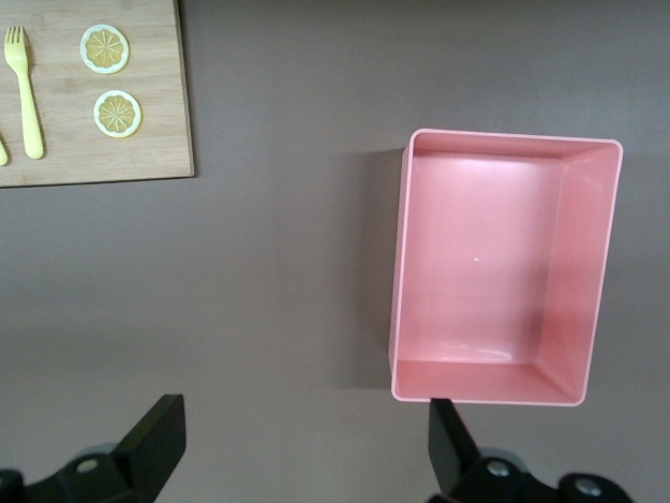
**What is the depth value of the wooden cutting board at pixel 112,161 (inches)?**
About 21.4 inches.

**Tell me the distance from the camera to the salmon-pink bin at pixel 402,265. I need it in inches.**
About 18.8 inches.

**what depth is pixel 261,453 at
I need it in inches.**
About 24.4 inches.

